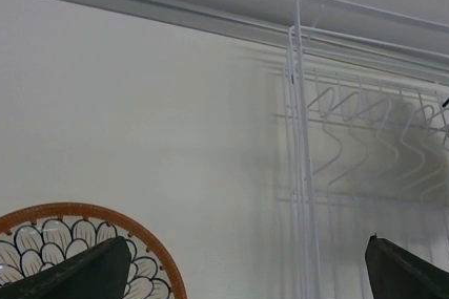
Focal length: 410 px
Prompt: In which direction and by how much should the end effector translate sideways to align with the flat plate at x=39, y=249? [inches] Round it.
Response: left by 7

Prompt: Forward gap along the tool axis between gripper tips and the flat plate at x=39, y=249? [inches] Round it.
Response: 5

